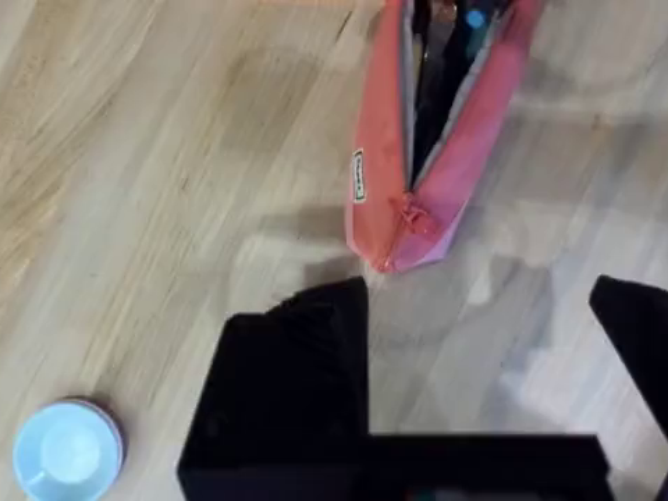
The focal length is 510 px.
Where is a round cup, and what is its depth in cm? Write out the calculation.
Location: (67, 448)
Opposite edges: (13, 449), (124, 449)
Span in the image = 124 - 13 = 111 px
Actual span ≈ 8.3 cm
Distance = focal length · actual span / span in the image = 510 · 8.3 / 111 = 38.1 cm
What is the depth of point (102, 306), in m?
0.398
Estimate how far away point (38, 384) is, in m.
0.397
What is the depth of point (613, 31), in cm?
39.6
